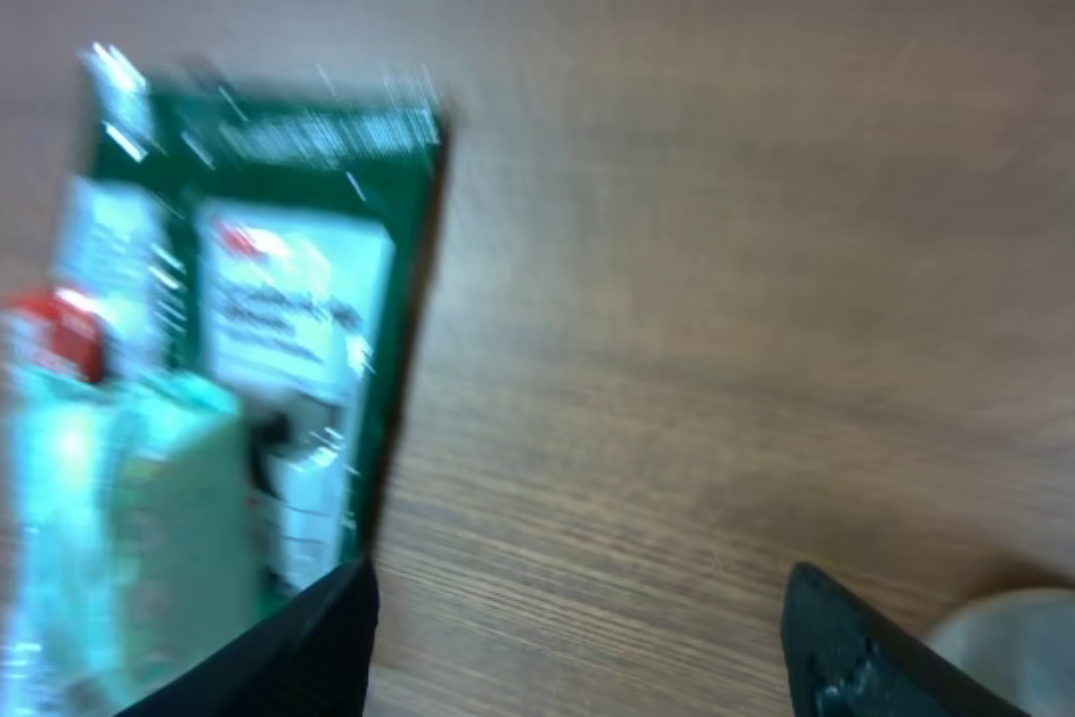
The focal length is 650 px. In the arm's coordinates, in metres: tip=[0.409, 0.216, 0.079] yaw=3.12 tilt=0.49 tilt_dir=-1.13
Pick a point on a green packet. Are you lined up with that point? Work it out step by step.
Green packet: pixel (255, 188)
Going straight down, the gripper lands at: (653, 483)
Error right in the image ~ -0.124 m
Error up in the image ~ 0.087 m
Image right, in the arm's axes = (cos(yaw), sin(yaw)) = (cos(3.12), sin(3.12)) = (-1.000, 0.022)
Image up, in the arm's axes = (-sin(yaw), cos(yaw)) = (-0.022, -1.000)
Move = error right * image right + error up * image up = -0.124 * (-1.000, 0.022) + 0.087 * (-0.022, -1.000) = (0.122, -0.090) m
Target = tip + move = (0.409, 0.216) + (0.122, -0.090) = (0.531, 0.126) m
Length of the move = sqrt(0.122**2 + (-0.090)**2) = 0.152 m
Lined up (within 0.02 m)? 0.152 >= 0.02, so no
